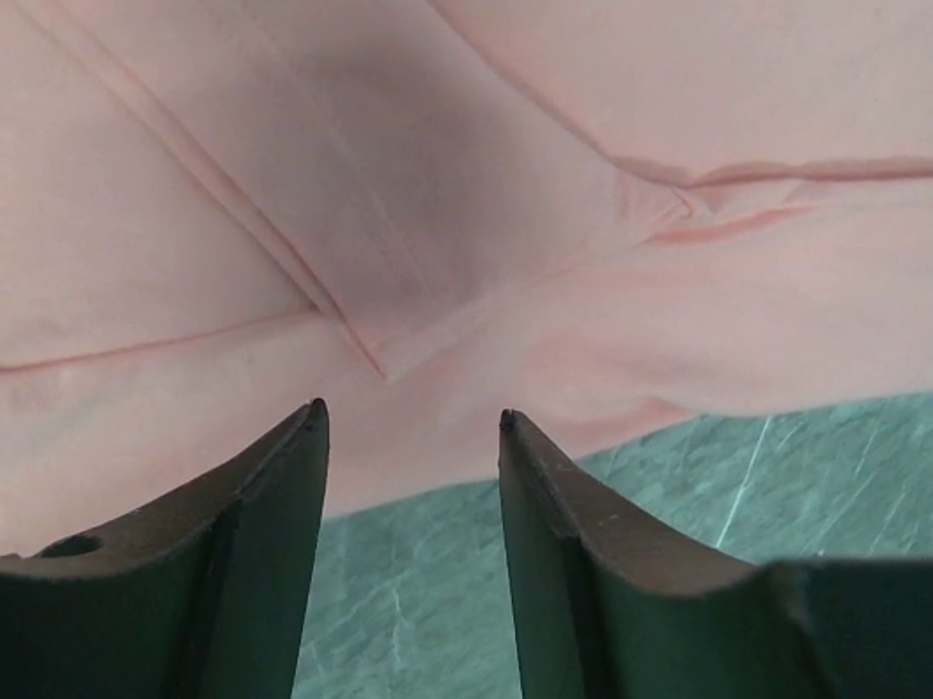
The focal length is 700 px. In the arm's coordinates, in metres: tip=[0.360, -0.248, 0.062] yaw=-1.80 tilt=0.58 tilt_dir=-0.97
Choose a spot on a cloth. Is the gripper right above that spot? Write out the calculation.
Cloth: pixel (613, 176)
Spot straight below the gripper: (350, 332)
Error right in the picture: about 0.077 m
Error up in the picture: about 0.037 m
Picture right, in the arm's axes = (cos(yaw), sin(yaw)) = (cos(-1.80), sin(-1.80)) = (-0.227, -0.974)
Picture up, in the arm's axes = (-sin(yaw), cos(yaw)) = (0.974, -0.227)
Move = error right * picture right + error up * picture up = 0.077 * (-0.227, -0.974) + 0.037 * (0.974, -0.227) = (0.019, -0.083) m
Goal = tip + move = (0.360, -0.248) + (0.019, -0.083) = (0.379, -0.331) m
Length of the move = sqrt(0.019^2 + (-0.083)^2) = 0.085 m
Lined up (within 0.02 m)? 0.085 >= 0.02, so no
